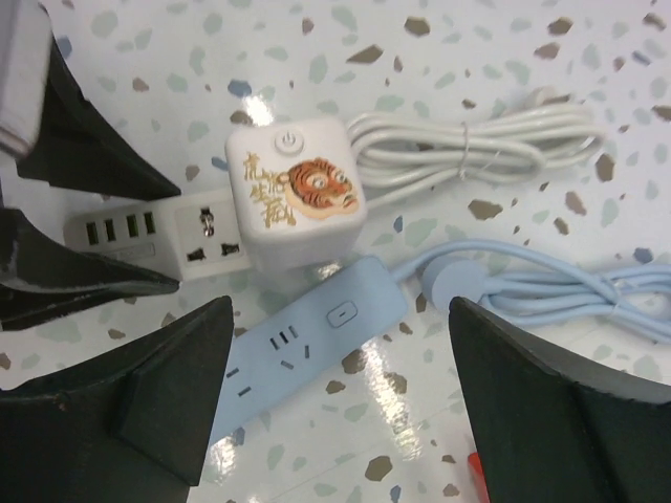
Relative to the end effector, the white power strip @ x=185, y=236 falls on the left.
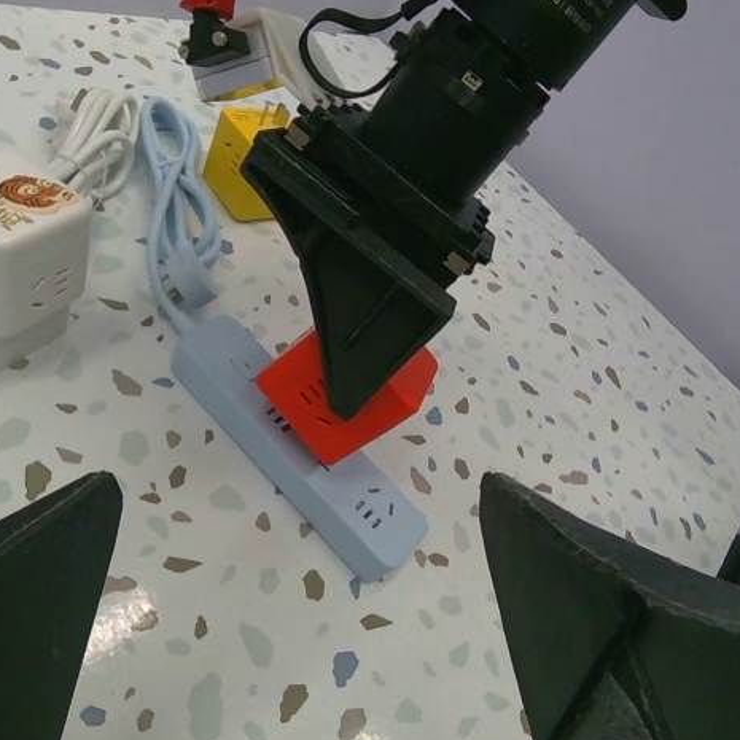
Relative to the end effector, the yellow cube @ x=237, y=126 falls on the left.
